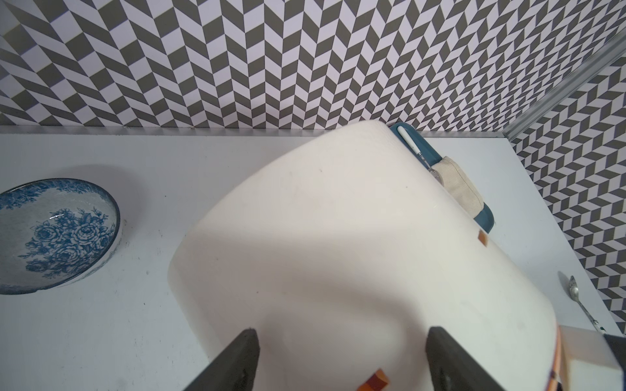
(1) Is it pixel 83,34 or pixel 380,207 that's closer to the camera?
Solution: Of pixel 83,34 and pixel 380,207, nearest the camera position is pixel 380,207.
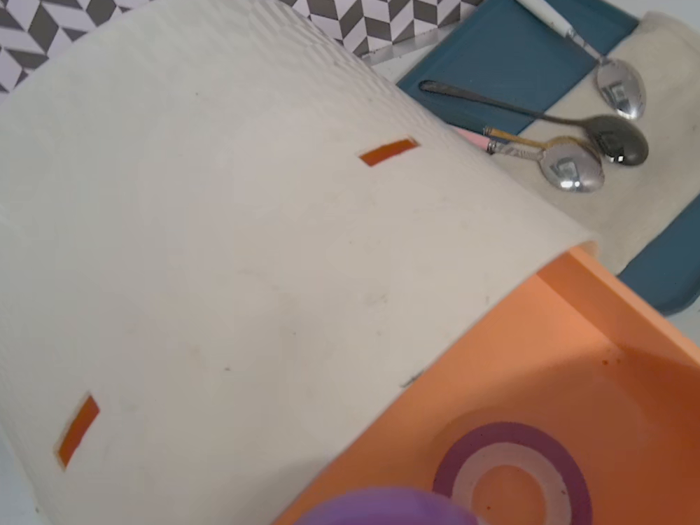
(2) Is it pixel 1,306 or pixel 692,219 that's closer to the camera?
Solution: Of pixel 1,306 and pixel 692,219, nearest the camera position is pixel 1,306.
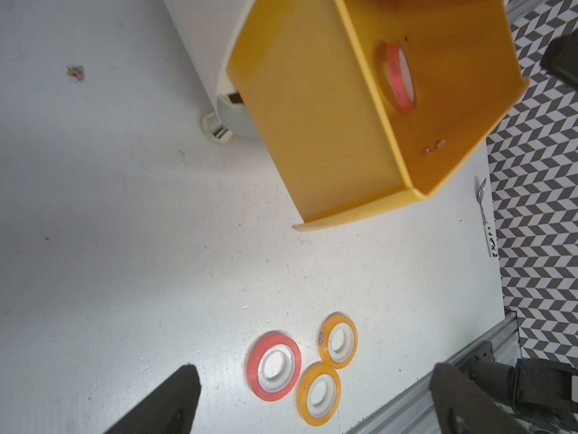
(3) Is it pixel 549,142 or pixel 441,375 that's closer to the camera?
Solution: Of pixel 549,142 and pixel 441,375, nearest the camera position is pixel 441,375.
